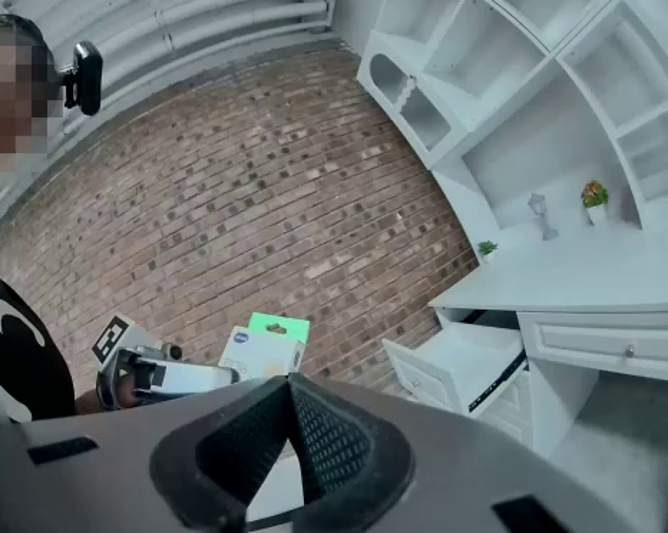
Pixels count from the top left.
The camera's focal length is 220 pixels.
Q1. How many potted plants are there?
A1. There are two potted plants.

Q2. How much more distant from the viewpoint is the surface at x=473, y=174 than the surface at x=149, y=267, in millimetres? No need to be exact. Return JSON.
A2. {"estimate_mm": 283}

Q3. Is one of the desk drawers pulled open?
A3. Yes, one of the desk drawers is pulled open.

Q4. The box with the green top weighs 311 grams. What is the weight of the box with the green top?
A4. The box with the green top weighs 311 grams.

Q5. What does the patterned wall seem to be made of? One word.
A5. Brick

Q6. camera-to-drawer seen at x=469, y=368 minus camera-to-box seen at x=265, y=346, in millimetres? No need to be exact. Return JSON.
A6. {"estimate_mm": 474}

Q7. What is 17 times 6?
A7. It is 102.

